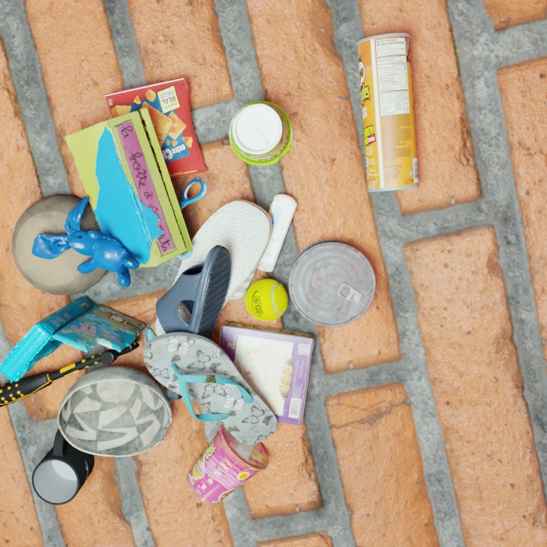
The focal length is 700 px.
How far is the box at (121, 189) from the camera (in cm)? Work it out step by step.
Endpoints: (104, 121), (158, 265)
Actual span: about 22.8 cm
Span in pixels = sqrt((158 - 104)^2 + (265 - 121)^2) = 154 px
Distance from the camera = focal length * actual span / span in pixels = 700 * 22.8 / 154 = 103.6 cm
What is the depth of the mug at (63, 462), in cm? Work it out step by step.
Endpoints: (76, 449), (44, 500)
Actual span: about 10.0 cm
Span in pixels = sqrt((76 - 44)^2 + (500 - 449)^2) = 60 px
Distance from the camera = focal length * actual span / span in pixels = 700 * 10.0 / 60 = 116.7 cm
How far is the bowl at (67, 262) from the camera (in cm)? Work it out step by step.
Endpoints: (59, 194), (59, 294)
Actual span: about 15.8 cm
Span in pixels = 294 - 194 = 100 px
Distance from the camera = focal length * actual span / span in pixels = 700 * 15.8 / 100 = 110.6 cm
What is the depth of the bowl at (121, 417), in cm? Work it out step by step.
Endpoints: (58, 412), (171, 412)
Actual span: about 18.0 cm
Span in pixels = 171 - 58 = 113 px
Distance from the camera = focal length * actual span / span in pixels = 700 * 18.0 / 113 = 111.5 cm
